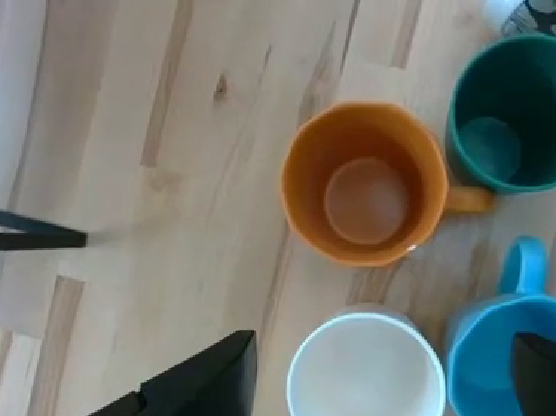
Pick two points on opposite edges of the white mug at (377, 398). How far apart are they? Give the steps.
True span: about 8.5 cm
Endpoints: (289, 411), (445, 388)
Span in the image = sqrt((445 - 289)^2 + (411 - 388)^2) = 158 px
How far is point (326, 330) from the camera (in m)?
0.27
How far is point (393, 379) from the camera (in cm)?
32.5
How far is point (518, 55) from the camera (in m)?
0.25
